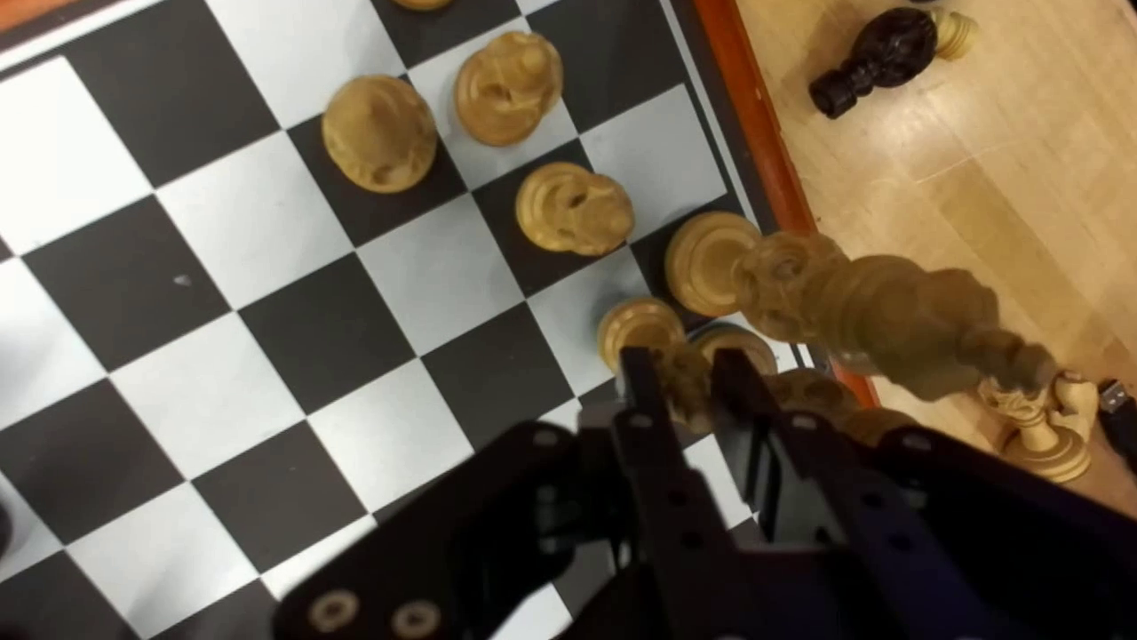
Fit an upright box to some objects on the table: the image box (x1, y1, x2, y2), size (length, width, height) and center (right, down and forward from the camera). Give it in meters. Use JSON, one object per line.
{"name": "dark brown chess piece", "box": [809, 7, 977, 119], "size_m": [0.066, 0.025, 0.024], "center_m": [0.117, -0.098, 0.238]}

